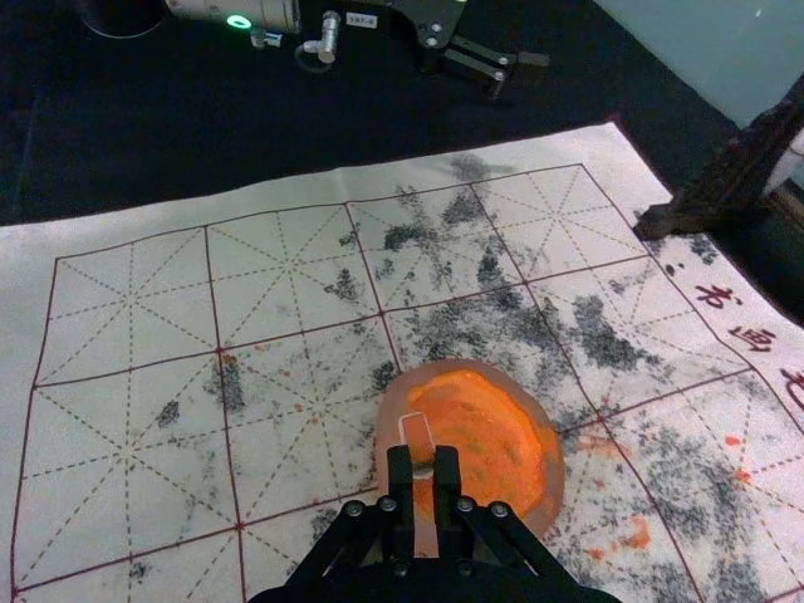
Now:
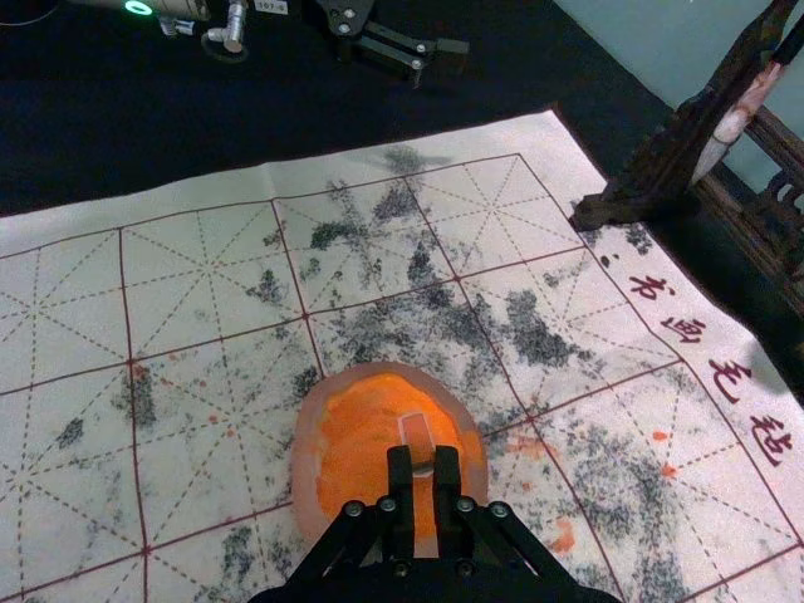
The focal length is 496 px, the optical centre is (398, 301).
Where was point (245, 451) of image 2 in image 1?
[329, 438]
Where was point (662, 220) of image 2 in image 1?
[727, 231]
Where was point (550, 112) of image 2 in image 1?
[611, 124]
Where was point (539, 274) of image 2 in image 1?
[605, 280]
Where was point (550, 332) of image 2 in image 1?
[618, 336]
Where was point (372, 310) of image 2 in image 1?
[444, 310]
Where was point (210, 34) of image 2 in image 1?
[305, 46]
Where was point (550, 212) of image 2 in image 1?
[614, 221]
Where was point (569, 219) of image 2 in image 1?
[633, 228]
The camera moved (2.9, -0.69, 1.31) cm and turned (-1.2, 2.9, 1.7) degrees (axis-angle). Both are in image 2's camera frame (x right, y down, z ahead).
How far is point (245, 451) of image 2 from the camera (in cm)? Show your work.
Same point in image 1: (329, 438)
Lens distortion: small
Without the rotation = (329, 438) rotated by (1.2, -2.9, -1.7) degrees = (308, 430)
Disparity in x = 308 − 245 = 63 px
Pixels from centre = 308 − 398 = -90 px
Depth = (focal length × move right − pixels from centre × move ahead) / disparity = (496 × 2.9 − (-90) × 1.31) / 63 = (1438.4 − (-117.9)) / 63 = 1556.3 / 63 = 24.7 cm
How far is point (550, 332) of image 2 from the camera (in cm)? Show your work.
Same point in image 1: (618, 336)
Lens distortion: small
Without the rotation = (618, 336) rotated by (1.2, -2.9, -1.7) degrees = (589, 319)
Disparity in x = 589 − 550 = 39 px
Pixels from centre = 589 − 398 = 191 px
Depth = (focal length × move right − pixels from centre × move ahead) / disparity = (496 × 2.9 − 191 × 1.31) / 39 = (1438.4 − 250.21) / 39 = 1188.19 / 39 = 30.5 cm
